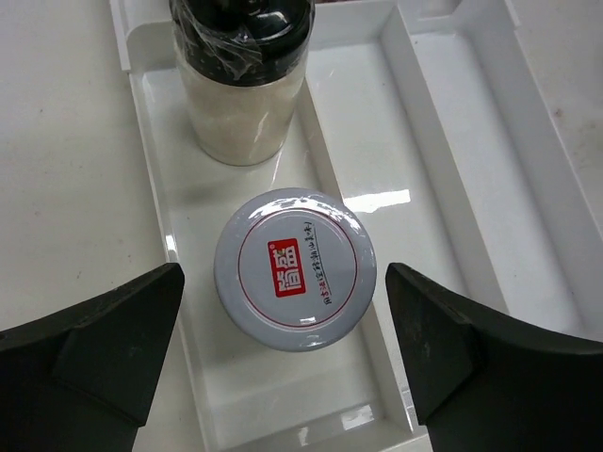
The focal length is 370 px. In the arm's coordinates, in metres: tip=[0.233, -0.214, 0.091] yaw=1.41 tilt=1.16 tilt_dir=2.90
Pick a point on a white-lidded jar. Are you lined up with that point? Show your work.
White-lidded jar: at (294, 268)
Going straight down, the gripper lands at: (282, 272)
Error right in the picture ≈ 0.002 m
Error up in the picture ≈ -0.001 m
Picture right, in the arm's axes = (cos(yaw), sin(yaw)) = (cos(1.41), sin(1.41)) = (0.160, 0.987)
Picture up, in the arm's axes = (-sin(yaw), cos(yaw)) = (-0.987, 0.160)
Move = error right × picture right + error up × picture up = 0.002 × (0.160, 0.987) + (-0.001) × (-0.987, 0.160) = (0.001, 0.002) m
Target = tip + move = (0.233, -0.214) + (0.001, 0.002) = (0.234, -0.212) m
Distance to move = √(0.001² + 0.002²) = 0.002 m
Lined up (within 0.02 m)? 0.002 < 0.02, so yes
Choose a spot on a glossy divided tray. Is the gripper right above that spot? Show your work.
Glossy divided tray: at (443, 141)
Going straight down, the gripper lands at: (282, 272)
Error right in the picture ≈ 0.112 m
Error up in the picture ≈ 0.097 m
Picture right, in the arm's axes = (cos(yaw), sin(yaw)) = (cos(1.41), sin(1.41)) = (0.160, 0.987)
Picture up, in the arm's axes = (-sin(yaw), cos(yaw)) = (-0.987, 0.160)
Move = error right × picture right + error up × picture up = 0.112 × (0.160, 0.987) + 0.097 × (-0.987, 0.160) = (-0.078, 0.126) m
Target = tip + move = (0.233, -0.214) + (-0.078, 0.126) = (0.155, -0.088) m
Distance to move = √((-0.078)² + 0.126²) = 0.148 m
Lined up (within 0.02 m)? 0.148 ≥ 0.02, so no
